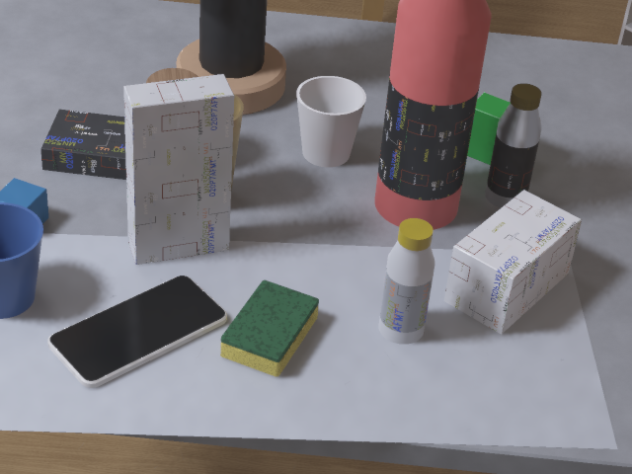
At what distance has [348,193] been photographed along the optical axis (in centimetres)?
141.0

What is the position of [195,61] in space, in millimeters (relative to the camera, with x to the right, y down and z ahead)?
(-138, -200, 1522)

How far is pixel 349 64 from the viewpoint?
5.263 feet

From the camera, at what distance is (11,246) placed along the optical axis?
1.252 metres

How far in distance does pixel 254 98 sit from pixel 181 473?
902 millimetres

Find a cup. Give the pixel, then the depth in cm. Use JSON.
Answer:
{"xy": [327, 129], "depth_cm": 140.1}

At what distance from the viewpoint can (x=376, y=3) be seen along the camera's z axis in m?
2.751

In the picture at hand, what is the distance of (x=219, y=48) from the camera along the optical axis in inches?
58.21

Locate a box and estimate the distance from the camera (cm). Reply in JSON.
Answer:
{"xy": [86, 144], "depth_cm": 139.7}

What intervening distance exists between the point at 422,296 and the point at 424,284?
1.4 centimetres

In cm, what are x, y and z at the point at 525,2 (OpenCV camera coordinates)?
(54.7, -61.2, 348.3)

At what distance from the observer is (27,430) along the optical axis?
112.8 cm

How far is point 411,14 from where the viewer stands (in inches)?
48.51

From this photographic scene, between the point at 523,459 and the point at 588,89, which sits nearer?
the point at 523,459

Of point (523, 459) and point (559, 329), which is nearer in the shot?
point (523, 459)

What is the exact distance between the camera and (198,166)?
4.087ft

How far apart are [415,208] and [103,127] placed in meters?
0.346

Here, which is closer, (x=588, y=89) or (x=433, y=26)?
(x=433, y=26)

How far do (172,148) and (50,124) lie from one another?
0.296 m
